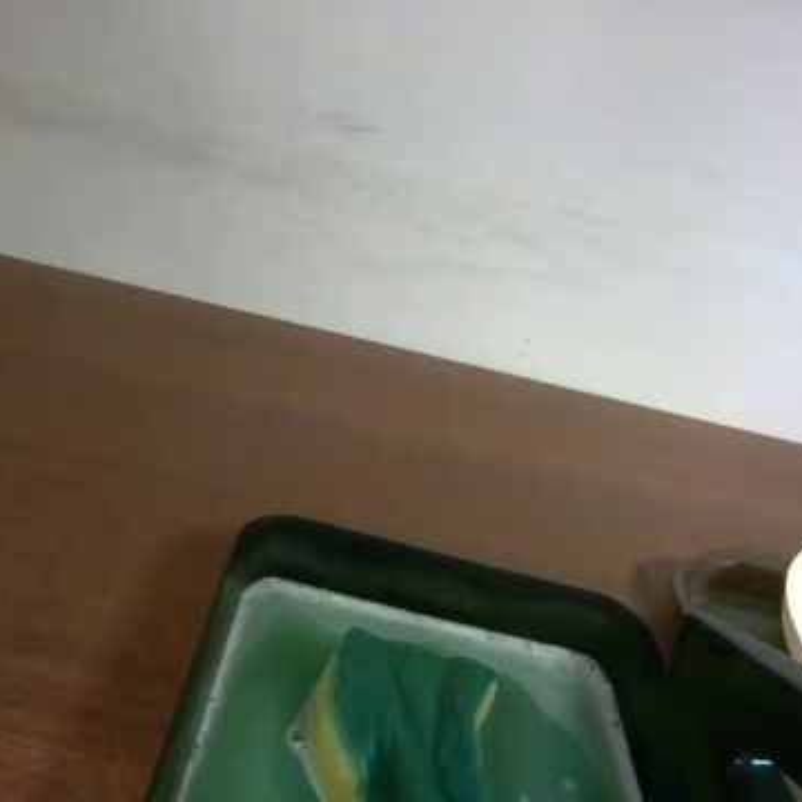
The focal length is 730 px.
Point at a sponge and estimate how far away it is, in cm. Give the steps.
Location: (397, 702)
Endpoints: (302, 711), (478, 726)
Apparent size = sqrt((478 - 302)^2 + (726 - 711)^2) = 177 px
Actual size: about 6.5 cm
Depth = focal length * actual size / apparent size = 730 * 6.5 / 177 = 26.8 cm
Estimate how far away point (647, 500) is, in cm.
50.0
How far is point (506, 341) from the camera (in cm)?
63.2
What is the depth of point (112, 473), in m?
0.404
